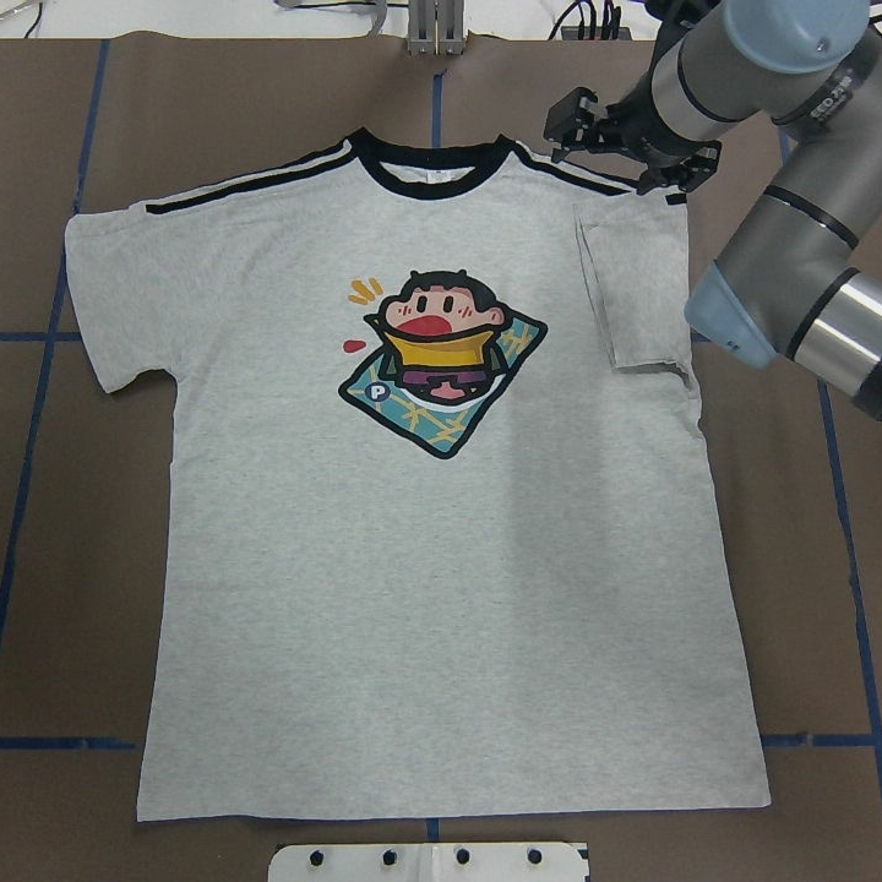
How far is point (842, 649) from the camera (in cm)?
79.0
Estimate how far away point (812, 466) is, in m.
0.853
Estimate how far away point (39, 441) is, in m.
0.854
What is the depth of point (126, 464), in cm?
85.0
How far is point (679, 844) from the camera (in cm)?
73.2
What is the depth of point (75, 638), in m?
0.788
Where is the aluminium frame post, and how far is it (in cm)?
(435, 27), 99.2 cm
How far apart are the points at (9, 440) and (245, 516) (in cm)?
25.5
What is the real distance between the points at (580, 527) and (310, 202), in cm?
46.5
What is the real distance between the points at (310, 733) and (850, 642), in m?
0.499
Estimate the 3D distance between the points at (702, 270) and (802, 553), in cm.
32.0
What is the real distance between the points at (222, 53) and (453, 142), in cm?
30.8
